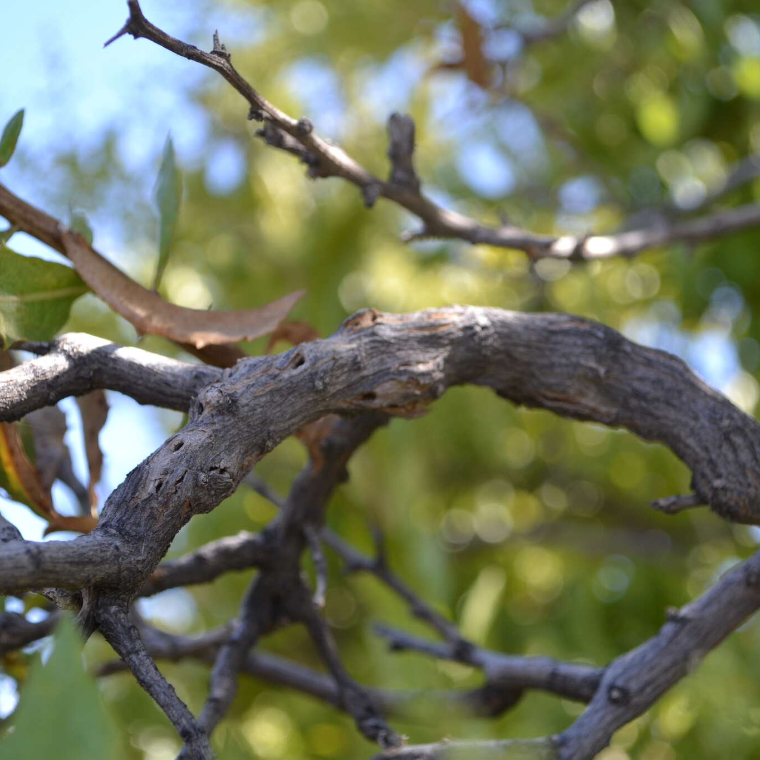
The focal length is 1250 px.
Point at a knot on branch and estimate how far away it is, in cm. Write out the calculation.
Pixel: (401, 152)
Opposite edges: (398, 114), (407, 188)
Apparent size = √((407 - 398)² + (188 - 114)²) = 75 px
Physical size ≈ 1.7 cm
Depth = focal length × physical size / apparent size = 1250 × 1.7 / 75 = 28.3 cm
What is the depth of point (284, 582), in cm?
30.4
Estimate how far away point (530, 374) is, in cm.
25.6
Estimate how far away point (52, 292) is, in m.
0.25
